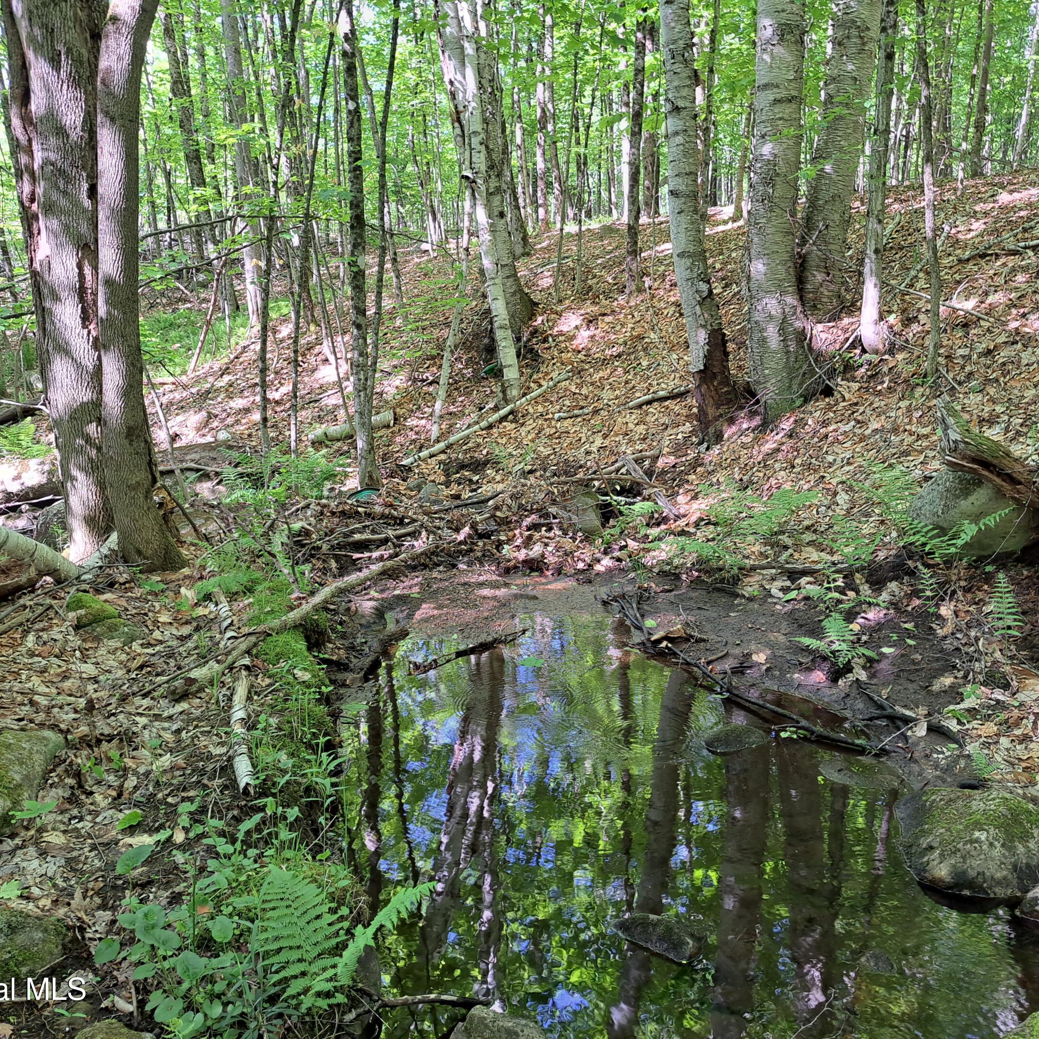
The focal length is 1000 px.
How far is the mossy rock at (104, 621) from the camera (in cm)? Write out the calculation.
Edge pixels: (67, 598), (140, 639)
Real size ≈ 34.5 cm
Apparent size = √((140 − 67)² + (639 − 598)²) = 84 px
Depth = focal length × real size ÷ apparent size = 1000 × 34.5 ÷ 84 = 410.7 cm
